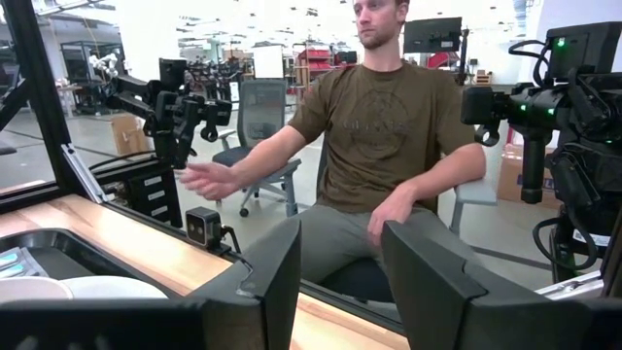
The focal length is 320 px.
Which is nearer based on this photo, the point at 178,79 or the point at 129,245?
the point at 129,245

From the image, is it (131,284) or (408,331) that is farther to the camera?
(131,284)

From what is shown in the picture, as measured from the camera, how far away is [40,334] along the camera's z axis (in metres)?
0.035

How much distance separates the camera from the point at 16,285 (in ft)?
0.899

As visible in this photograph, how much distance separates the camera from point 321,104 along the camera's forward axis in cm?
83.7

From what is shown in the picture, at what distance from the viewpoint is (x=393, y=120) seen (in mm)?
756

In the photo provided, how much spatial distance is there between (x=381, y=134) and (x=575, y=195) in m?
0.452

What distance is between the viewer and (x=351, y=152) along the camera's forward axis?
0.807 m

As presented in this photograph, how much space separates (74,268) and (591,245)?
0.640 metres

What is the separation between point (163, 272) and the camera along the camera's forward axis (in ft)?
1.342

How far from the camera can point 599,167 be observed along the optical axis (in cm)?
34.0

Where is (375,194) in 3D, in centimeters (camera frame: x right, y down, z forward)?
(15.6, 4.2, 79.4)

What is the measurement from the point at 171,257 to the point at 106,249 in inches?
4.28

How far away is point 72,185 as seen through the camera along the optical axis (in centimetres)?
65.3

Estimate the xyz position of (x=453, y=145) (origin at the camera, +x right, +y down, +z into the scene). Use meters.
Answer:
(0.326, -0.077, 0.733)

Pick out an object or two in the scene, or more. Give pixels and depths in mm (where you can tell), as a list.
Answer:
- office chair [263, 105]
- person [389, 127]: 759 mm
